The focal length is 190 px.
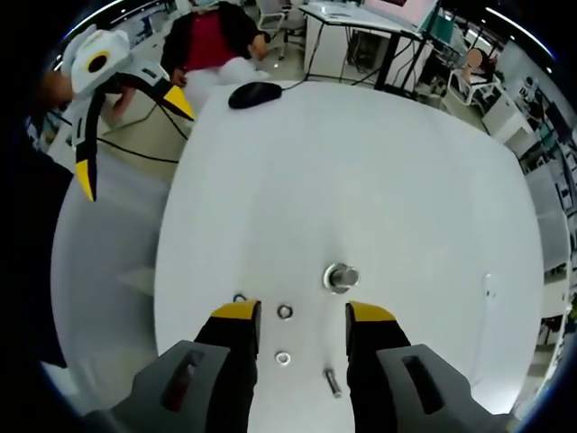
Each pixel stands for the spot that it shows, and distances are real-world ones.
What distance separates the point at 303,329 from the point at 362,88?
492 mm

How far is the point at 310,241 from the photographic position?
24.0cm

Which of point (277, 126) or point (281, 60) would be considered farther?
point (281, 60)

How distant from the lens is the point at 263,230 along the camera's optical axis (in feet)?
0.80

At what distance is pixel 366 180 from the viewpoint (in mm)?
269

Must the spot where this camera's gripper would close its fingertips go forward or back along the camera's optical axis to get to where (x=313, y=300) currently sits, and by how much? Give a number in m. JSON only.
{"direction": "forward", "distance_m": 0.090}

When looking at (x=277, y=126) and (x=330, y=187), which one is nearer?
(x=330, y=187)

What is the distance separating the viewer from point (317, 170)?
27.4cm

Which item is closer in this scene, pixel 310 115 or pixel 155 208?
pixel 155 208

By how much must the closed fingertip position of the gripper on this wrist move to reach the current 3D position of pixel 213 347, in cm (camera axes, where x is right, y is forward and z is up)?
(-3.7, -6.5, 1.0)

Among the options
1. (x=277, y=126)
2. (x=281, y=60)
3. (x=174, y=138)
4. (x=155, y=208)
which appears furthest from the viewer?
(x=281, y=60)

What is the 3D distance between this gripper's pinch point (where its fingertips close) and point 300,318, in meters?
0.10

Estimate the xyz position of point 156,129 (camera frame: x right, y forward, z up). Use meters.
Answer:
(-1.362, 1.365, 0.898)

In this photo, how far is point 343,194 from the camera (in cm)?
26.1

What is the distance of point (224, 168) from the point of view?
276mm

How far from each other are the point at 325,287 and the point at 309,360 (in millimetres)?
99

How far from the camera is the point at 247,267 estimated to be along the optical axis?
22.9 cm

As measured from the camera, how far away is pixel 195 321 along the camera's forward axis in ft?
0.67

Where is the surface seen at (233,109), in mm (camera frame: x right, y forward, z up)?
(-121, 322, 221)

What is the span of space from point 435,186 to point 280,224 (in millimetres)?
280

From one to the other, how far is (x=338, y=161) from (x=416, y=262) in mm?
191

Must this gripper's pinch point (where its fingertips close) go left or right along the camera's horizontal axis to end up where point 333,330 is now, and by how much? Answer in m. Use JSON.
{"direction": "right", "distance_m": 0.043}

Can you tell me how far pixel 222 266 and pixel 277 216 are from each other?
0.10 metres

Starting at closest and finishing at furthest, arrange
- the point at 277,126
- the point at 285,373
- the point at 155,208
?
the point at 285,373
the point at 155,208
the point at 277,126

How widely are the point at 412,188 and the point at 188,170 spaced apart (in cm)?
37.0

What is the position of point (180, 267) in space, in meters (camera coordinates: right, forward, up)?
(-0.157, 0.226, -0.065)

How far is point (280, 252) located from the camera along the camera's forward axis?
0.772ft
